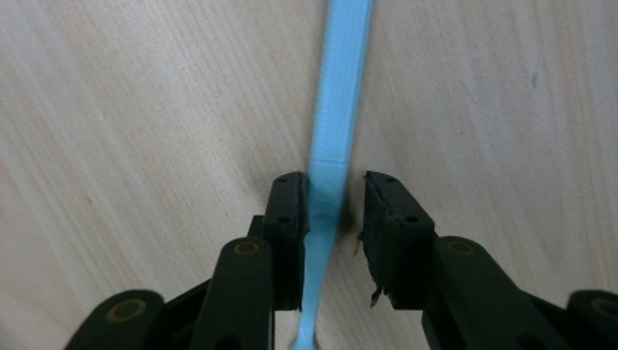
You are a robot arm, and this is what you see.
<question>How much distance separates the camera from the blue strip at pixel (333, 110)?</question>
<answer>Around 3.8 inches.</answer>
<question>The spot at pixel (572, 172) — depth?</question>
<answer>About 4.1 inches.</answer>
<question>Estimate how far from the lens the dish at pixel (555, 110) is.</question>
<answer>I don't see the dish anywhere in the frame.</answer>
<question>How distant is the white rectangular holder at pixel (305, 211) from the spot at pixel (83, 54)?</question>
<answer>I don't see a white rectangular holder.</answer>
